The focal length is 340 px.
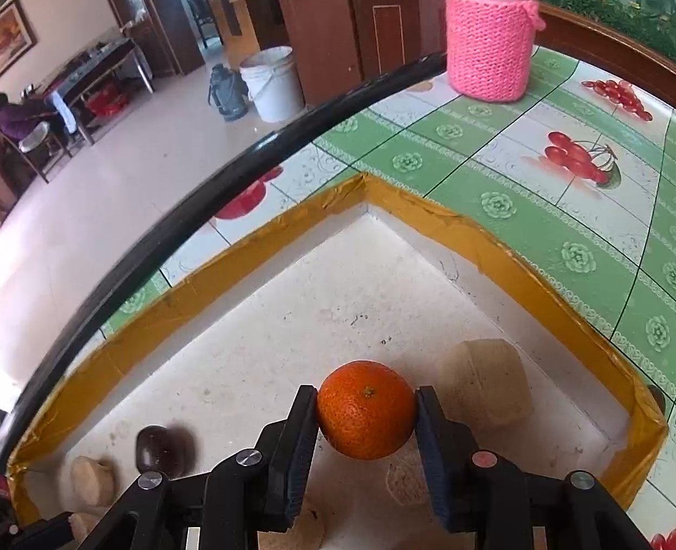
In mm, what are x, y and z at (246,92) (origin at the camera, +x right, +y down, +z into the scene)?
(-555, -1087, 1731)

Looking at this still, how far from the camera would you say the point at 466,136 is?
22.4cm

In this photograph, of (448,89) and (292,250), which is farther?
(448,89)

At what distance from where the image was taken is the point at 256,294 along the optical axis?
0.174m

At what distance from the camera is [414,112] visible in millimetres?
249

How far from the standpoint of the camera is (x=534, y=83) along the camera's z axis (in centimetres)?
27.0

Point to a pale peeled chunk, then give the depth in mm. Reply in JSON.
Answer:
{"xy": [488, 384], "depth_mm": 104}

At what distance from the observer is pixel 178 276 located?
0.196m

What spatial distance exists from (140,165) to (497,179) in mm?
2237

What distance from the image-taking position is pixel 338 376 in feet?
0.357

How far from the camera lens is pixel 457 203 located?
188mm

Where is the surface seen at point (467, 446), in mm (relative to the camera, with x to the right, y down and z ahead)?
(35, 46, 77)

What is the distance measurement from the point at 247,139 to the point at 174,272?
1.663 m

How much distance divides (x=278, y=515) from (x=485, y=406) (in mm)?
77

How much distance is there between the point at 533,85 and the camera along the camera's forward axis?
0.876ft

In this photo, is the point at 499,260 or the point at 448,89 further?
the point at 448,89

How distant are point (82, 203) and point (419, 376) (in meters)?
2.577

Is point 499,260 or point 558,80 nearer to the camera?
point 499,260
